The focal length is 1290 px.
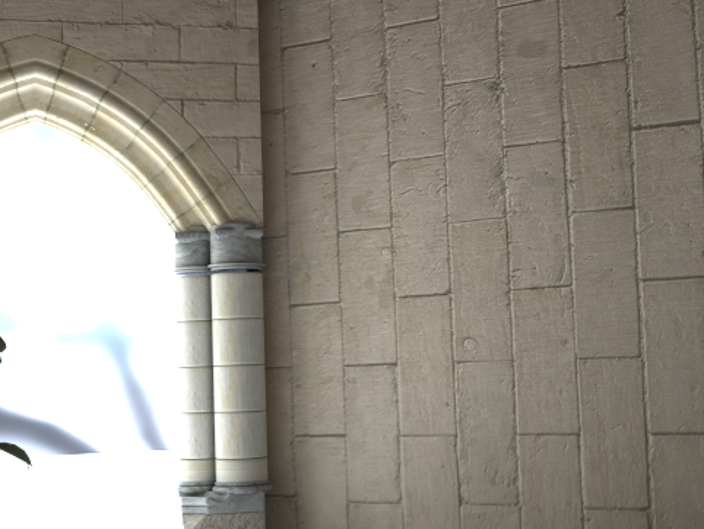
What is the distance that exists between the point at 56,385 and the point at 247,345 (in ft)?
6.91

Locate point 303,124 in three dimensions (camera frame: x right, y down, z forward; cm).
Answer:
(-25, -72, 673)

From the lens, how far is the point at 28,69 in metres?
6.36

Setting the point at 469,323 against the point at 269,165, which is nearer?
the point at 469,323

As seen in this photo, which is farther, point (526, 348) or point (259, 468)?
point (259, 468)

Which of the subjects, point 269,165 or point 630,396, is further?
point 269,165

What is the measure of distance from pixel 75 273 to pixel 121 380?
0.73 meters

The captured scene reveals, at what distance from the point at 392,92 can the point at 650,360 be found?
1869 millimetres

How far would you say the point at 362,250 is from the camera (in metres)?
6.49

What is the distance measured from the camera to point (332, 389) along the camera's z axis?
6.53 metres

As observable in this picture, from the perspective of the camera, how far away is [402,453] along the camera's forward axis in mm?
6302

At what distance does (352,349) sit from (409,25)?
5.36 feet

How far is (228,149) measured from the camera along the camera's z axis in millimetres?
6555

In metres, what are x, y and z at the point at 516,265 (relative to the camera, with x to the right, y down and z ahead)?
(0.77, 0.00, 6.06)

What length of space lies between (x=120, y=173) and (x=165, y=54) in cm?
190

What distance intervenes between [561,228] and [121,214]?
3349 mm

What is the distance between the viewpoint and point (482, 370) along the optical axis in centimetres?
611

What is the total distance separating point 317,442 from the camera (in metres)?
6.56

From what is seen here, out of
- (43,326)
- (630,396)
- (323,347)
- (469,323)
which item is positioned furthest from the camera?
(43,326)

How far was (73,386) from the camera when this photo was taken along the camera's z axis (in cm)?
808

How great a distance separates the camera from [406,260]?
6.36m

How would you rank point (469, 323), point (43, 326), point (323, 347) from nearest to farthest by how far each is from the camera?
point (469, 323) < point (323, 347) < point (43, 326)

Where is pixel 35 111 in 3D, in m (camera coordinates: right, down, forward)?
(-1.57, -0.76, 6.51)
